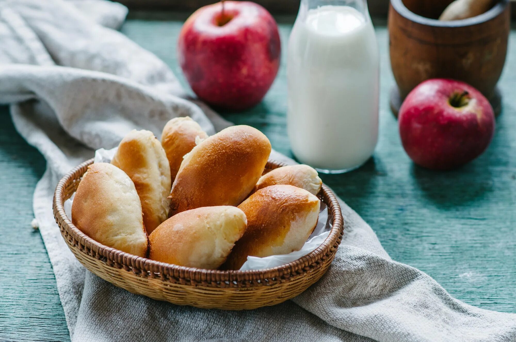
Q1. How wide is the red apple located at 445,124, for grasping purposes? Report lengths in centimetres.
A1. Probably around 8.6 centimetres.

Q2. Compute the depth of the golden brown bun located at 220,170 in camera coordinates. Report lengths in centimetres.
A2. Roughly 61.5 centimetres from the viewpoint.

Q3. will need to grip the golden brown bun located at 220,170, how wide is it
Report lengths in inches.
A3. roughly 2.1 inches

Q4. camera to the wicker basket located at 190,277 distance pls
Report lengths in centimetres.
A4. Approximately 55.6 centimetres.

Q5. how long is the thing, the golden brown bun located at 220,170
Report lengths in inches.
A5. It's about 3.7 inches long.

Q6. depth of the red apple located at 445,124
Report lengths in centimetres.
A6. Roughly 77.1 centimetres from the viewpoint.

